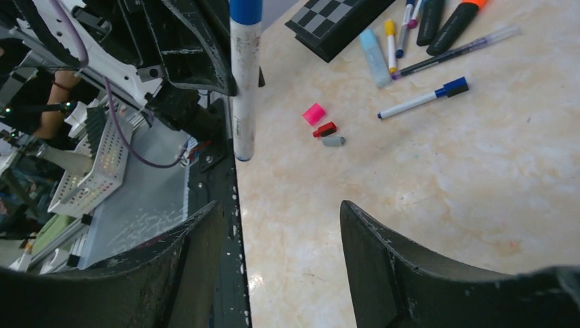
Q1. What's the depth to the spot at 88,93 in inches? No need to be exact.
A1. Looks like 53 inches.

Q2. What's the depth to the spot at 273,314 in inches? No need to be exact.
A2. Looks like 13 inches.

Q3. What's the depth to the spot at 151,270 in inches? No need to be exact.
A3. Looks like 3 inches.

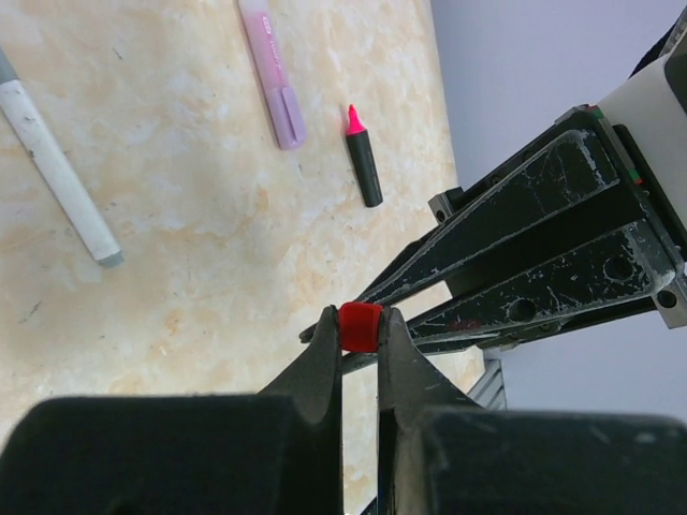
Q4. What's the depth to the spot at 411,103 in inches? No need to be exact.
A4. Looks like 23 inches.

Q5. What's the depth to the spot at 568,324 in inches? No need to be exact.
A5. Looks like 7 inches.

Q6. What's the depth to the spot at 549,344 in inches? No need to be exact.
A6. Looks like 28 inches.

